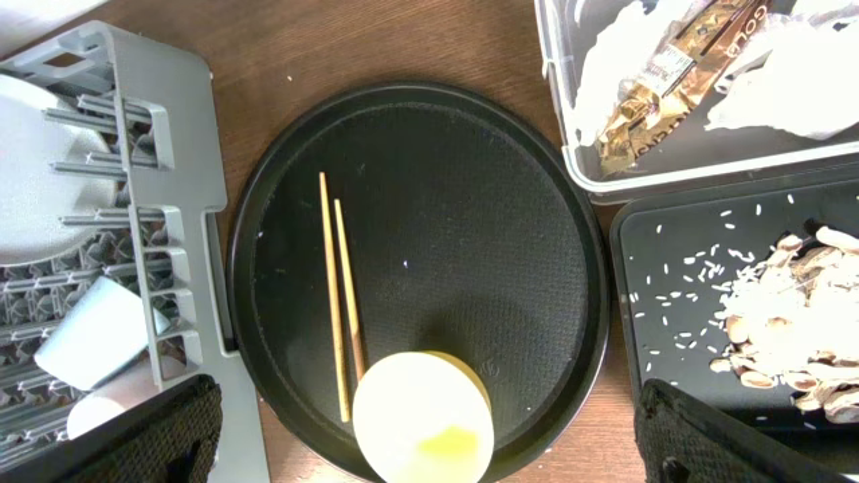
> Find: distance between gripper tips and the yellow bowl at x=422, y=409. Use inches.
11.4 in
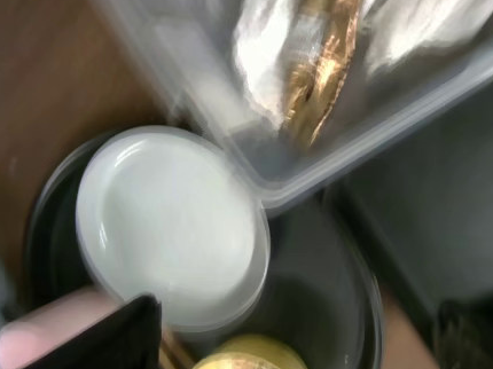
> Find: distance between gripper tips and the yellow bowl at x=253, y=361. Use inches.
9.7 in
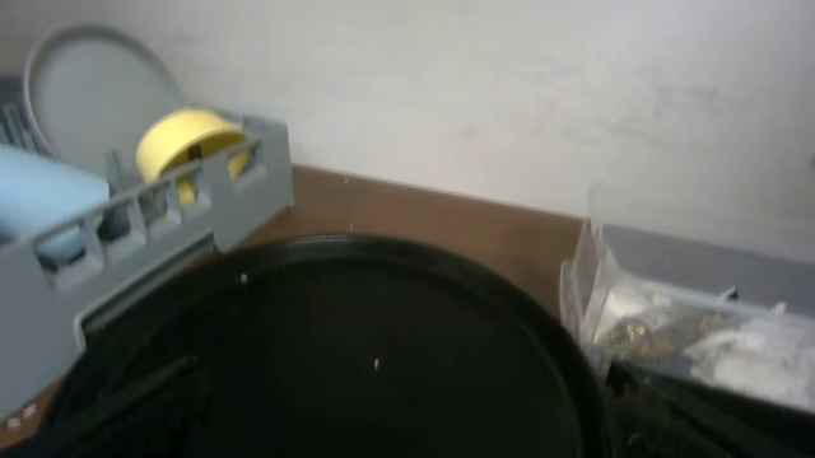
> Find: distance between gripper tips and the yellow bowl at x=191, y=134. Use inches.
15.4 in
